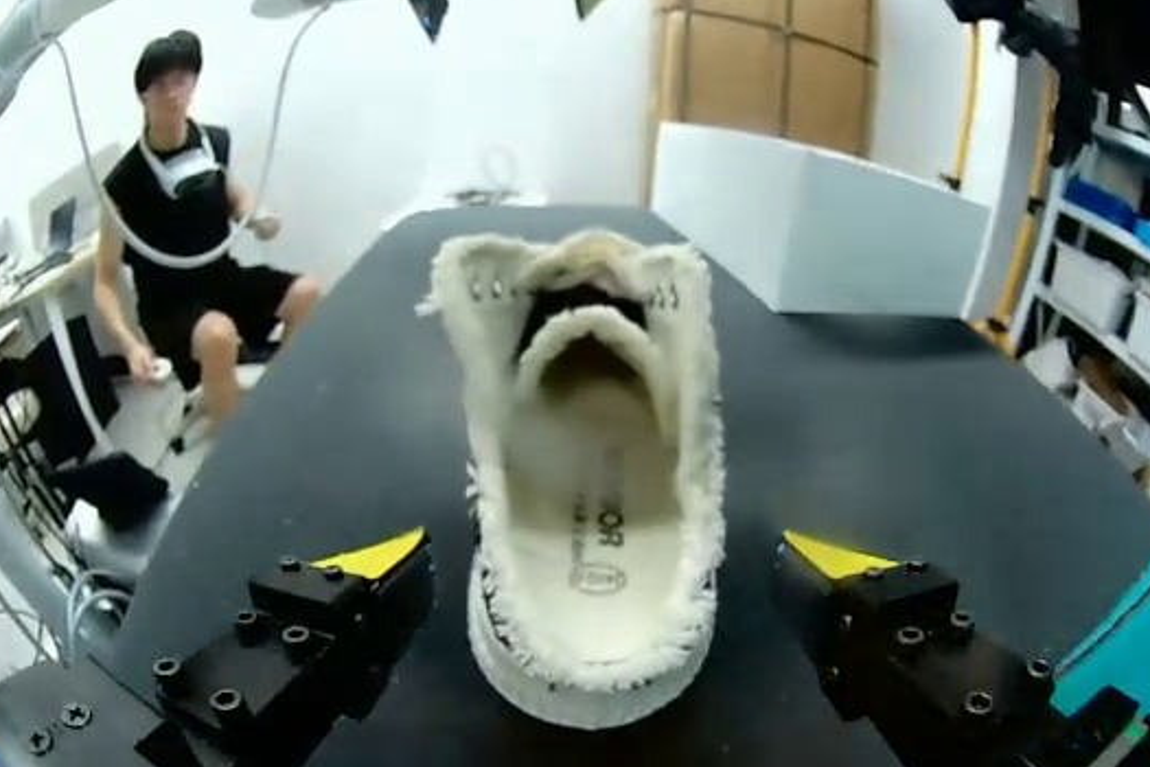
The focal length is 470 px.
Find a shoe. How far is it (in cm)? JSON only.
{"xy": [575, 614], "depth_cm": 11.3}
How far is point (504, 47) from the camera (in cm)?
114.2
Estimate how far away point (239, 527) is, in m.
0.150
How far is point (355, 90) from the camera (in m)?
1.128
